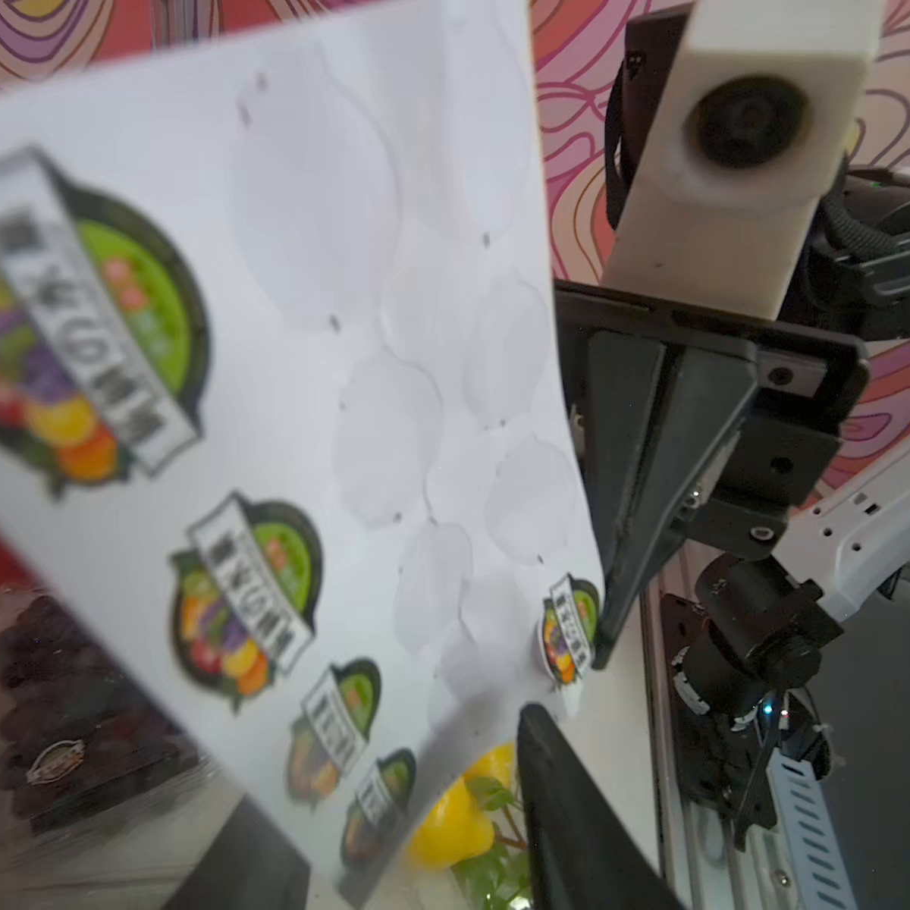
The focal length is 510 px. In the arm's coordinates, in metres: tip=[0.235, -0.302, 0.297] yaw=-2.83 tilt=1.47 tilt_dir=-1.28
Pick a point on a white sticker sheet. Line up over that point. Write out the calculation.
White sticker sheet: at (182, 289)
Where the gripper would land: (421, 734)
Error right in the image ≈ -0.037 m
Error up in the image ≈ -0.007 m (measured parallel to the ground, though from here the point appears above the landing spot)
Image right, in the arm's axes = (cos(yaw), sin(yaw)) = (cos(-2.83), sin(-2.83)) = (-0.952, -0.307)
Image up, in the arm's axes = (-sin(yaw), cos(yaw)) = (0.307, -0.952)
Move = error right × image right + error up × image up = -0.037 × (-0.952, -0.307) + (-0.007) × (0.307, -0.952) = (0.033, 0.018) m
Goal = tip + move = (0.235, -0.302) + (0.033, 0.018) = (0.268, -0.284) m
Length of the move = √(0.033² + 0.018²) = 0.038 m
Lined up before the move (within 0.02 m)? 0.038 ≥ 0.02, so no
